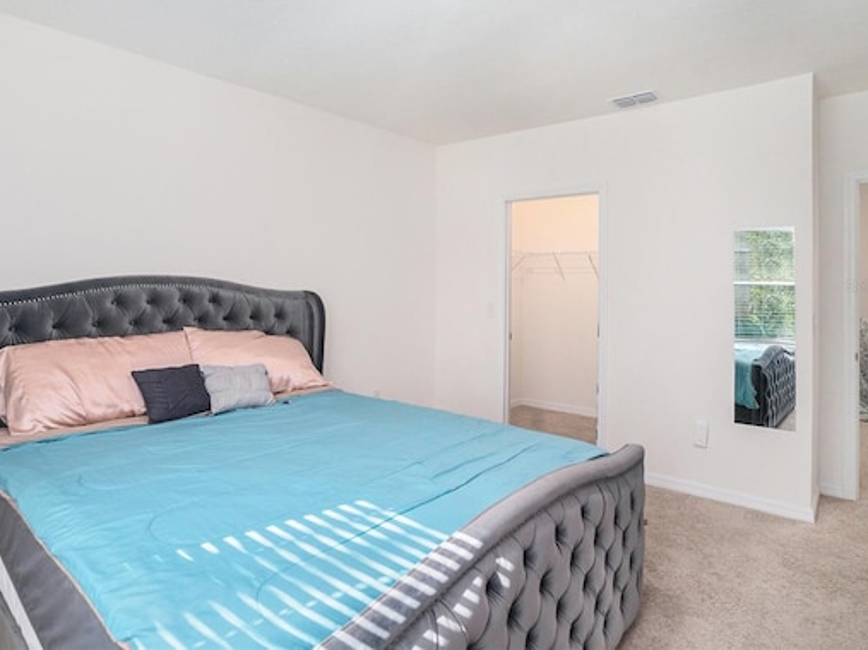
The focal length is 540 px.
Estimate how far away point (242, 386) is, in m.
2.654
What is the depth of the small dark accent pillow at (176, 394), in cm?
247.0
